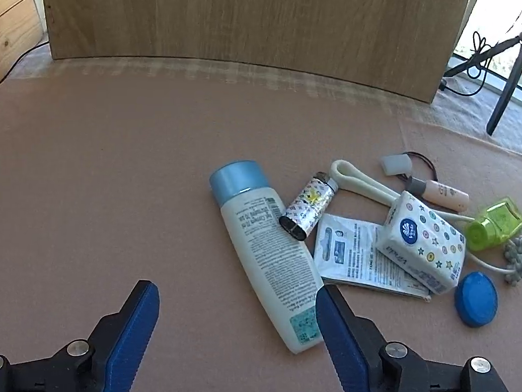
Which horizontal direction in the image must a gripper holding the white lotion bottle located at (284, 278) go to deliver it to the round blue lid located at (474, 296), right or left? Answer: Right
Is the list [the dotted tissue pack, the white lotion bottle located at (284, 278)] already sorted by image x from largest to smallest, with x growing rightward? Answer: Yes
